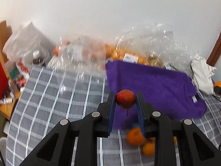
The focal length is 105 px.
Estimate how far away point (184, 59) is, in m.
0.504
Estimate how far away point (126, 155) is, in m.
0.163
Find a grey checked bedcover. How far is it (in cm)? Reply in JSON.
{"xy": [59, 102], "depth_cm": 21.8}
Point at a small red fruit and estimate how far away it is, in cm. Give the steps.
Position in the image: (126, 98)
Opposite edges: (121, 90), (130, 108)
Apparent size = sqrt((130 - 121)^2 + (108 - 90)^2) = 20 px
Real size ≈ 2.2 cm
Depth = focal length * real size / apparent size = 105 * 2.2 / 20 = 11.6 cm
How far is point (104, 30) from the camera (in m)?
0.449
